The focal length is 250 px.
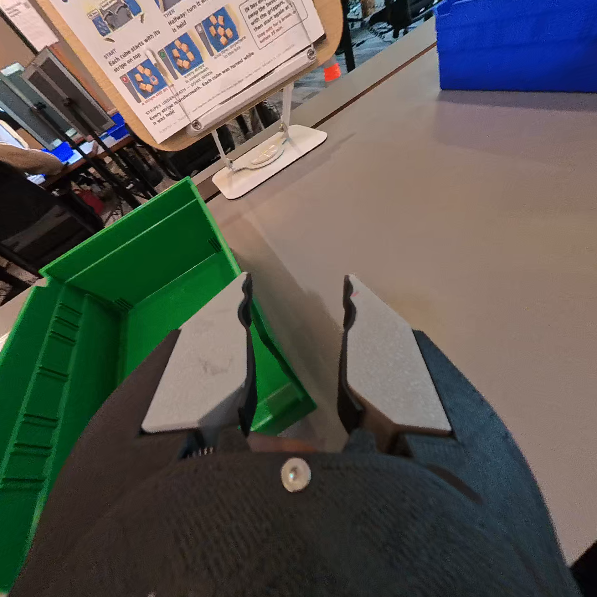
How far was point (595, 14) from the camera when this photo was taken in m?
0.247

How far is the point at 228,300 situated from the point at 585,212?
0.975ft

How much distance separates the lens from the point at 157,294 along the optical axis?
0.368 meters

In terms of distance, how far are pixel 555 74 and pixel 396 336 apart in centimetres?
44.3

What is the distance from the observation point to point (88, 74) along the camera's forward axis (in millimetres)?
3398

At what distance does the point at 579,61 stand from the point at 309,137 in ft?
1.189

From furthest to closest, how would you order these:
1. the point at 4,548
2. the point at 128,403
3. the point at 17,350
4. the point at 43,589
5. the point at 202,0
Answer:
1. the point at 202,0
2. the point at 17,350
3. the point at 4,548
4. the point at 128,403
5. the point at 43,589

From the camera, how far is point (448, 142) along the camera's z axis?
33.2cm

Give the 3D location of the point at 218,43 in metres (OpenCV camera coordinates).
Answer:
(-0.103, -0.333, 0.329)

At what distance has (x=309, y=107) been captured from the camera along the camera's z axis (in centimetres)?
60.8

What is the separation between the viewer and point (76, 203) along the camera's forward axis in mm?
1726

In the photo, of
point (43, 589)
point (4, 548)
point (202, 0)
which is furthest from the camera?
point (202, 0)

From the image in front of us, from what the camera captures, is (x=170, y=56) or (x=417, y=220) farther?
(x=170, y=56)

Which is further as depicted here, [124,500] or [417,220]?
[417,220]

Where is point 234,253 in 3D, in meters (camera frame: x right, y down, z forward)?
(-0.091, -0.064, 0.360)

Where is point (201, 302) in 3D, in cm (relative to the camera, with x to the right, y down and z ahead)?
(-12.3, 0.5, 32.3)

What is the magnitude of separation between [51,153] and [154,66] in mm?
1895

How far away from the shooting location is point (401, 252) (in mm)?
255

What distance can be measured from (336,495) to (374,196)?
336mm

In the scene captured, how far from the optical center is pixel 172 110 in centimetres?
33.6

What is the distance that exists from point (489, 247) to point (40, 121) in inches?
79.72

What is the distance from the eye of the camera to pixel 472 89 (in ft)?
1.253
